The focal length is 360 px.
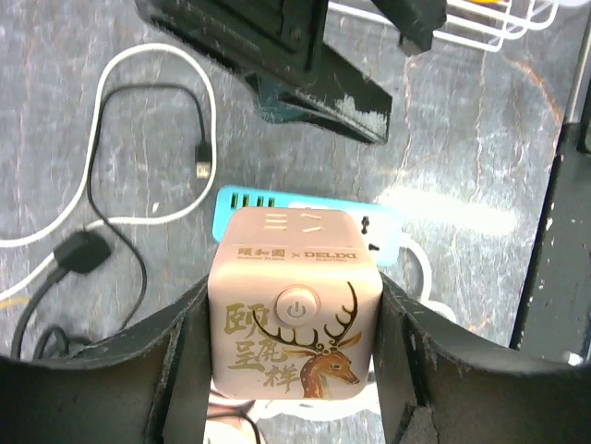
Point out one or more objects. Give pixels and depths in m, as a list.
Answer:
- teal power strip [373, 227]: 0.307 m
- pale pink cube plug adapter [294, 324]: 0.116 m

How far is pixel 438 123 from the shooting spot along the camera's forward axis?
0.339m

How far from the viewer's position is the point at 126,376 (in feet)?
0.182

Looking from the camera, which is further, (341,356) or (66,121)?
(66,121)

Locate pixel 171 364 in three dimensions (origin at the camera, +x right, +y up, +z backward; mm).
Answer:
(-27, -29, -75)

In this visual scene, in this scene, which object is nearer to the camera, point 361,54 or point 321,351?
point 321,351

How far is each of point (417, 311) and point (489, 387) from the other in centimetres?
4.2

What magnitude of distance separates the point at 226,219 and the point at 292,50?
0.707 feet

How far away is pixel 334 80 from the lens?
0.416ft

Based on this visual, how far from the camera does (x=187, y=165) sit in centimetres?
33.9

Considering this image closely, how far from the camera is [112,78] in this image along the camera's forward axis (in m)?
0.341

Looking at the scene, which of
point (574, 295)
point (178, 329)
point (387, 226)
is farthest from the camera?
point (574, 295)

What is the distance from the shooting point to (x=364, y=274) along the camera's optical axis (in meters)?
0.115

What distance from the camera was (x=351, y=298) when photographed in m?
0.115

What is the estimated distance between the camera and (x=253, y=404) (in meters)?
0.323

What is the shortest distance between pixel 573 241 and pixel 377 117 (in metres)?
0.299

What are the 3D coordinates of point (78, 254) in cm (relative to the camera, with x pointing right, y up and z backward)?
(-18.8, -2.7, -30.5)

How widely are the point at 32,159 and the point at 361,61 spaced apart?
325 millimetres
